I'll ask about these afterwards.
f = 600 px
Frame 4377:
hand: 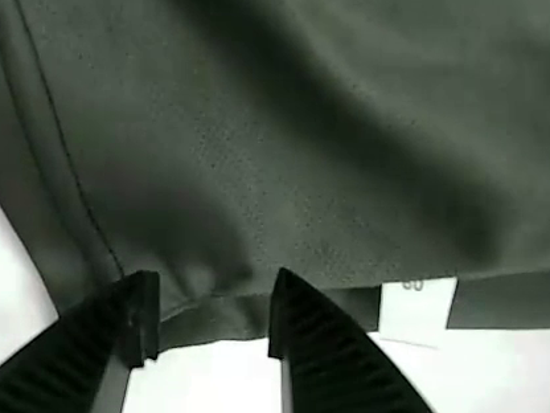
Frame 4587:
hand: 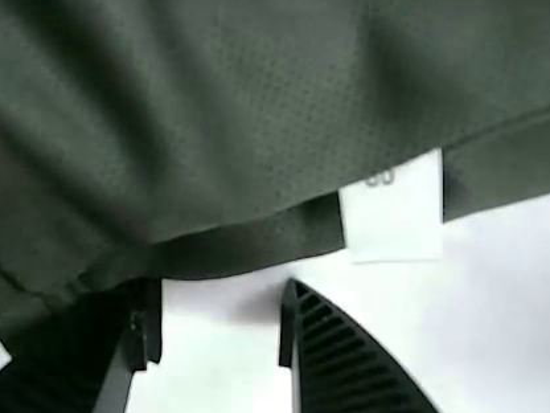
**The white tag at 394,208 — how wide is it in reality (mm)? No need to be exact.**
18 mm

